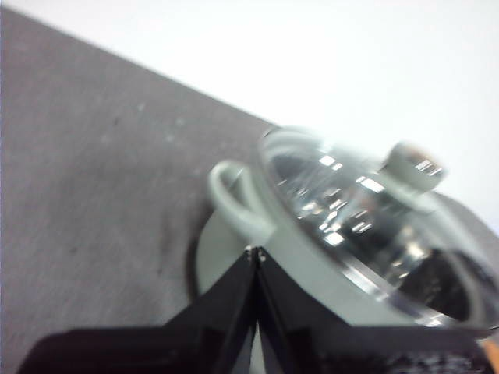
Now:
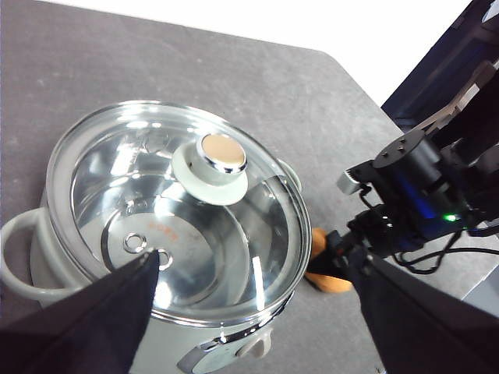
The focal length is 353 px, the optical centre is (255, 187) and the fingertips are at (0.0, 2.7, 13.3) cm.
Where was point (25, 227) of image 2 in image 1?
[230, 178]
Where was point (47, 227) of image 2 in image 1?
[251, 177]
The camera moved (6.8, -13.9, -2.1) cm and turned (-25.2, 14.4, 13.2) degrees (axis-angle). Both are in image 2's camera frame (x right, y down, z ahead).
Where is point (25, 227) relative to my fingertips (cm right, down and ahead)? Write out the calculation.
In image 1: (230, 178)
Lens distortion: small
Corrected for the turn = (230, 178) rotated by (25.2, -14.4, -13.2) degrees = (106, 24)
Disparity in y = 24 - 227 = -203 px
Pixels from centre = 24 - 187 = -163 px
Depth = (focal length · move down - pixels from centre · move ahead) / disparity = (353 · (-13.9) - (-163) · (-2.1)) / (-203) = (-4906.7 - 342.3) / (-203) = -5249 / (-203) = 25.9 cm
Right of the camera ≈ -16.7 cm
Down from the camera ≈ 2.9 cm
From the fingertips = (right, down, depth) - fingertips = (-16.7, 2.9, 25.9) - (0.0, 2.7, 13.3) = (-16.7, 0.2, 12.6) cm
Would closing now pinch that exact spot? no
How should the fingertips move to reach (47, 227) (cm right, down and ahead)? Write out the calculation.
In image 1: (251, 177)
Lens distortion: small
Corrected for the turn = (251, 177) rotated by (25.2, -14.4, -13.2) degrees = (131, 18)
Disparity in y = 18 - 227 = -209 px
Pixels from centre = 18 - 187 = -169 px
Depth = (focal length · move down - pixels from centre · move ahead) / disparity = (353 · (-13.9) - (-169) · (-2.1)) / (-209) = (-4906.7 - 354.9) / (-209) = -5261.6 / (-209) = 25.2 cm
Right of the camera ≈ -14.7 cm
Down from the camera ≈ 2.8 cm
From the fingertips = (right, down, depth) - fingertips = (-14.7, 2.8, 25.2) - (0.0, 2.7, 13.3) = (-14.7, 0.1, 11.9) cm
Would closing now pinch that exact spot? no
